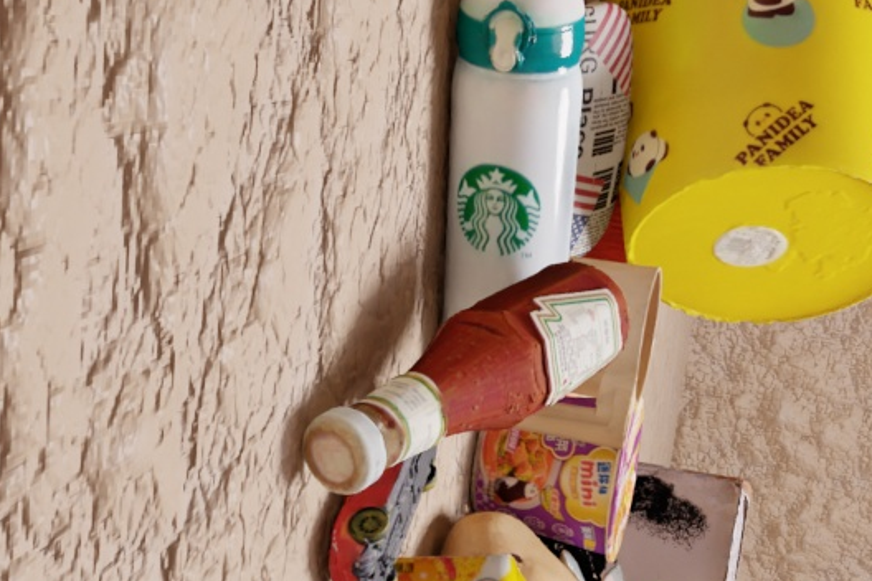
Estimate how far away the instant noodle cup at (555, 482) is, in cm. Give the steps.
Edge pixels: (471, 489), (633, 489)
Actual size ≈ 10.7 cm
Size in the image = 633 - 471 = 162 px
Focal length ≈ 1520 px
Distance from the camera = focal length * actual size / size in the image = 1520 * 10.7 / 162 = 100.4 cm
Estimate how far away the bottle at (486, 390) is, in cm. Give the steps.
Edge pixels: (306, 466), (622, 293)
Actual size ≈ 16.2 cm
Size in the image = sqrt((622 - 306)^2 + (466 - 293)^2) = 360 px
Distance from the camera = focal length * actual size / size in the image = 1520 * 16.2 / 360 = 68.4 cm
